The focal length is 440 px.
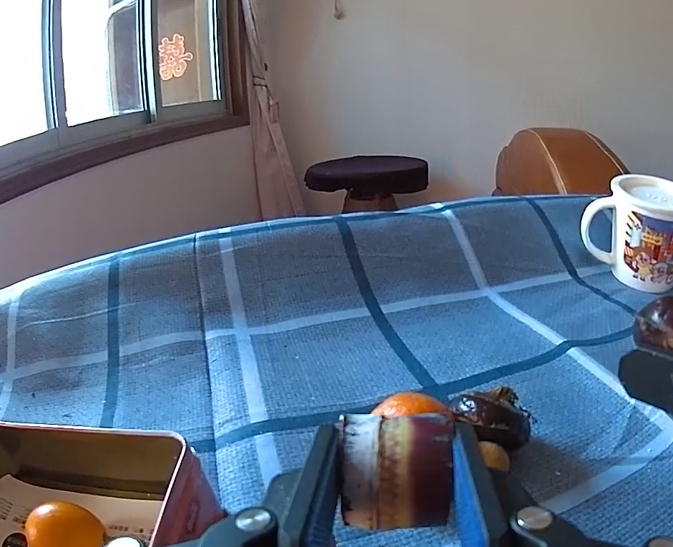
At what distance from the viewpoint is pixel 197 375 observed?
280 millimetres

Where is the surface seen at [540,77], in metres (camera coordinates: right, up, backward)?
(1.055, 1.102, -2.023)

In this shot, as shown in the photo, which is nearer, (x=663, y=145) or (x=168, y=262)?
(x=168, y=262)

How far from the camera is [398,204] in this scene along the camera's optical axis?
2.395m

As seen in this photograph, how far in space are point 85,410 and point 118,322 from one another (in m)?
0.081

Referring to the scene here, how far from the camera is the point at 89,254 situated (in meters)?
1.274

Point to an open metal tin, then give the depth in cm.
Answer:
(71,445), 17.7 cm

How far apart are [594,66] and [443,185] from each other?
113.3cm

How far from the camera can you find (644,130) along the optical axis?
193.9 cm

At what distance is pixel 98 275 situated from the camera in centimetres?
34.4

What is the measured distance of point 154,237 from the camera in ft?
5.273

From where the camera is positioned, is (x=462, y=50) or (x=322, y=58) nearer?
(x=462, y=50)

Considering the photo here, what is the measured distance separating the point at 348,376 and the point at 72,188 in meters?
1.291

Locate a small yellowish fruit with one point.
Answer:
[494, 455]

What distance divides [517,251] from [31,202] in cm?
124.4

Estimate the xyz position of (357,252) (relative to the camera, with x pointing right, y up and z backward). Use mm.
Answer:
(18, 18, -376)

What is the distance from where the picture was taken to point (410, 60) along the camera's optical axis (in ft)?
7.190

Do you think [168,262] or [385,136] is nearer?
[168,262]

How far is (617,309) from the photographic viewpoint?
1.046ft
